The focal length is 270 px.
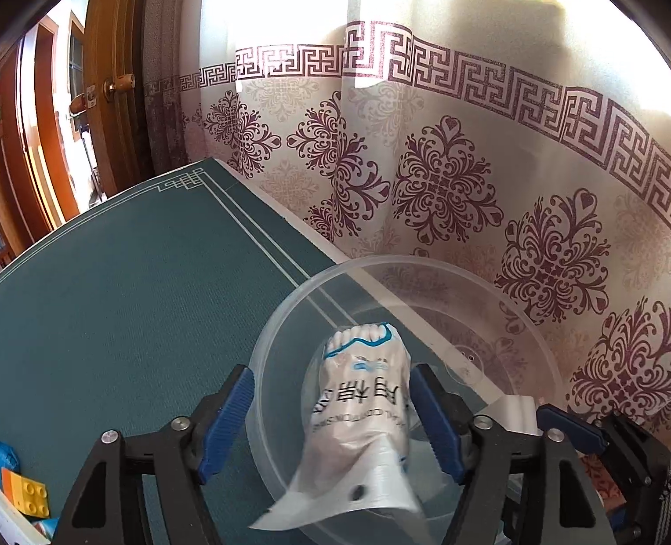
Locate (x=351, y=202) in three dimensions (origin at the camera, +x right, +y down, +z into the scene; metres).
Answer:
(0.014, -0.062, 0.233)

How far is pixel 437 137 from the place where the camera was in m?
0.23

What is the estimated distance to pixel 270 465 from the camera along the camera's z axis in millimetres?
102

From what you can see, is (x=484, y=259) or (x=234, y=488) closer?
(x=234, y=488)

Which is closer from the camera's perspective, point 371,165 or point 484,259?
point 371,165

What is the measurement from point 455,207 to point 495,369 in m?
0.16

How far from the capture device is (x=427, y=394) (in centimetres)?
9.0

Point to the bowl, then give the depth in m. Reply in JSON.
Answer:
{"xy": [287, 313], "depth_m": 0.171}

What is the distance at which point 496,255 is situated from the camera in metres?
0.23

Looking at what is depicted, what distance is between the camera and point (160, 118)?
648 mm

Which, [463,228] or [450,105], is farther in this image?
[463,228]

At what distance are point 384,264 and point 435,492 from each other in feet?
0.58

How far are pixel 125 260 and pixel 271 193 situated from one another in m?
0.23

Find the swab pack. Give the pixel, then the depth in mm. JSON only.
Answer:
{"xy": [361, 410], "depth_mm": 96}

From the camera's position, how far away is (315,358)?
0.606 ft

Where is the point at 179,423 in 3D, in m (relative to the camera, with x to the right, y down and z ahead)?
(-0.051, 0.047, 0.066)

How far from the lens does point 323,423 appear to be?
0.10m

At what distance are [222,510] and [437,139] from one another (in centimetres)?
33.8

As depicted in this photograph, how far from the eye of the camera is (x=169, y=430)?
63 millimetres
